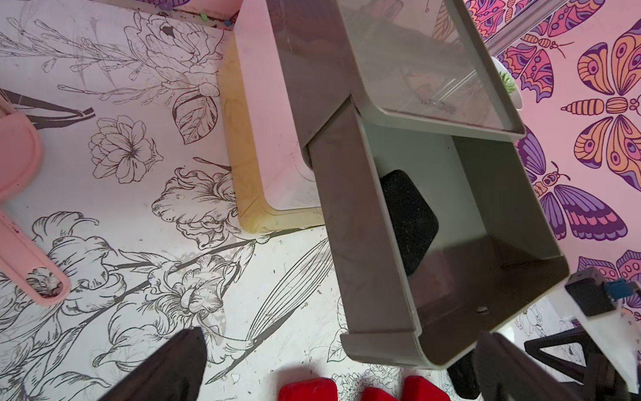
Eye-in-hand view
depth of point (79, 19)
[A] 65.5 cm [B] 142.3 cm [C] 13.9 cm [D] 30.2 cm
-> D
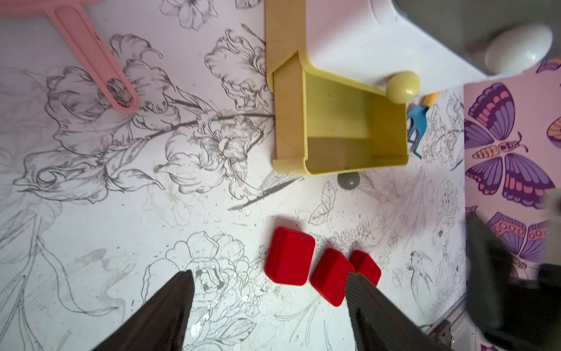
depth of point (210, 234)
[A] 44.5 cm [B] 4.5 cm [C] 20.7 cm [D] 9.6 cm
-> C
